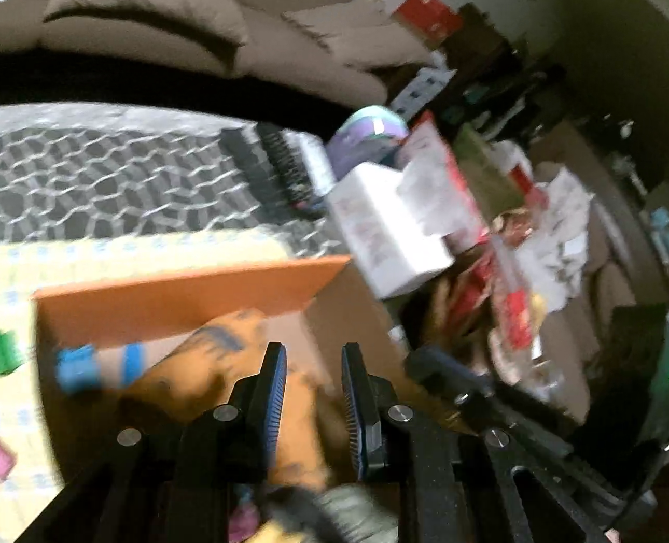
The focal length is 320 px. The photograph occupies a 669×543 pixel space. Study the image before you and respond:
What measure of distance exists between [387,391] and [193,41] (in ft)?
2.81

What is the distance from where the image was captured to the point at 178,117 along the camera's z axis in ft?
1.21

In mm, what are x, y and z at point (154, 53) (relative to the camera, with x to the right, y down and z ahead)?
(-421, -526, 545)

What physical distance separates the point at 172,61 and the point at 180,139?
18.52 inches

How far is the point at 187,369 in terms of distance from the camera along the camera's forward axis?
0.17 metres

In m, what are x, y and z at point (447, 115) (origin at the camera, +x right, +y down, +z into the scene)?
(0.857, -1.154, 2.081)

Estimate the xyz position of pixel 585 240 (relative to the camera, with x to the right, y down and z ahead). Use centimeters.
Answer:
(112.7, -13.6, 110.8)

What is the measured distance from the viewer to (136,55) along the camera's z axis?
0.52 m

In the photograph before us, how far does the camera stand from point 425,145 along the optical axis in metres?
0.43

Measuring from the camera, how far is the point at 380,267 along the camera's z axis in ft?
1.27

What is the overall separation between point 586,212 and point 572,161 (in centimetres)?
44.0

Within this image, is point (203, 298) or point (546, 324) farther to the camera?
point (546, 324)

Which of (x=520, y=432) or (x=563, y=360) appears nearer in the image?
(x=520, y=432)

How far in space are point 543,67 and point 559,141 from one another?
1.48m

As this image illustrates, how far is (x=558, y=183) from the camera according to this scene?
1.17 metres

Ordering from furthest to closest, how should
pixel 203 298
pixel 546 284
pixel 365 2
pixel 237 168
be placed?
pixel 365 2, pixel 546 284, pixel 237 168, pixel 203 298

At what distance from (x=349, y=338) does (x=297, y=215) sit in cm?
18.6

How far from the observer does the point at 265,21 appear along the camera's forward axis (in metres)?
0.90

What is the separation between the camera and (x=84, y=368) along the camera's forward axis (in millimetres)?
156

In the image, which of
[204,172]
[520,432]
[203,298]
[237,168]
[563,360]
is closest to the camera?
[520,432]

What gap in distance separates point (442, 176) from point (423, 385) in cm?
31.5

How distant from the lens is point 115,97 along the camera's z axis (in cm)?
59.7

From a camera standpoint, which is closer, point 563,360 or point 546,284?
point 563,360
